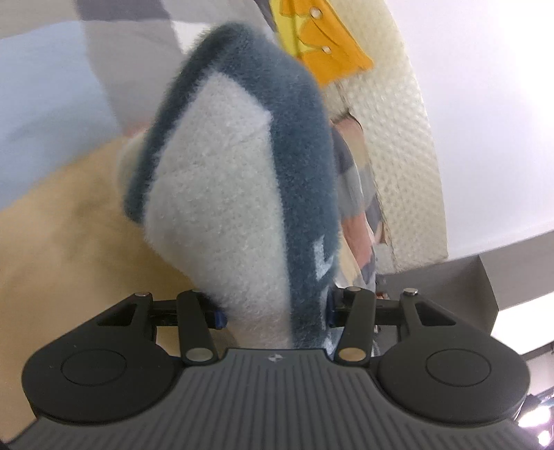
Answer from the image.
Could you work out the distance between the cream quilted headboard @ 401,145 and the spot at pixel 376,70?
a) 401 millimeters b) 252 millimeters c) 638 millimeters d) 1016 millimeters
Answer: a
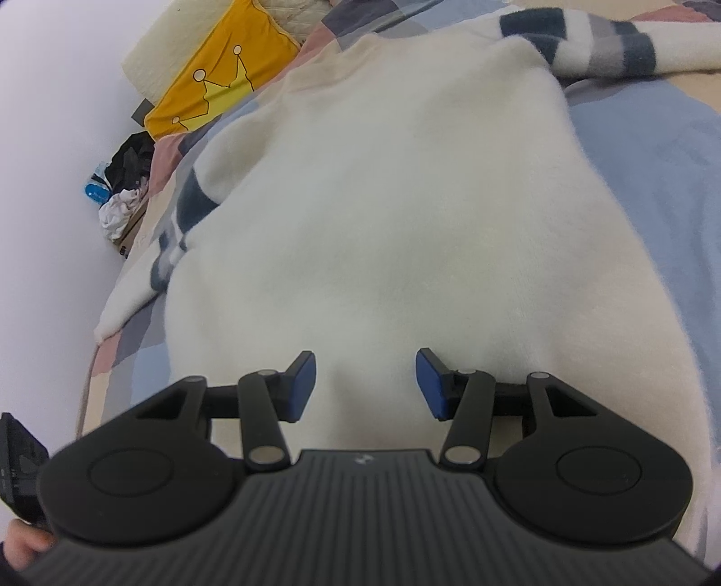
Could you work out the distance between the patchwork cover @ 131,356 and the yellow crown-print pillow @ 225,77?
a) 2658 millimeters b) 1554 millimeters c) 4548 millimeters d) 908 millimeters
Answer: d
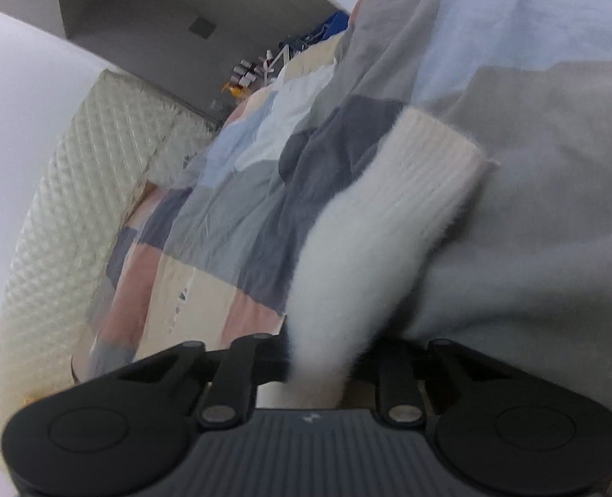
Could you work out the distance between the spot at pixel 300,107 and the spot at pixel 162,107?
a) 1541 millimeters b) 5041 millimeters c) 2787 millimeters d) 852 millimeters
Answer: d
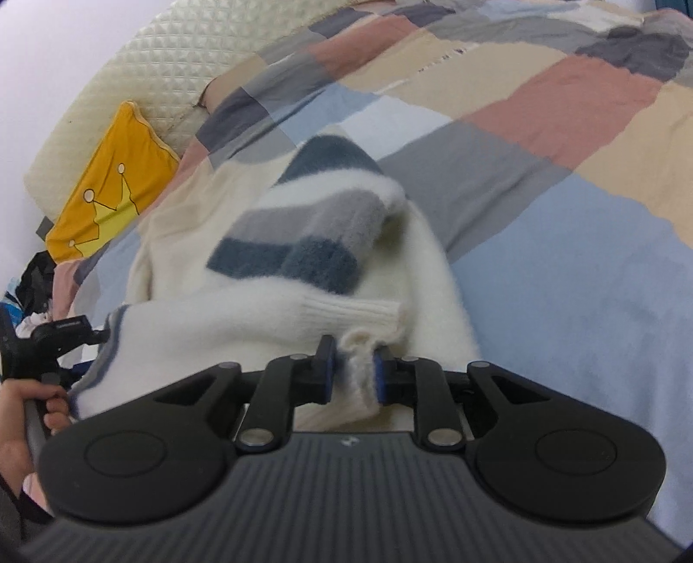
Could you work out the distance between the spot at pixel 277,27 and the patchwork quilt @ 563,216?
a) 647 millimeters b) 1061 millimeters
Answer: b
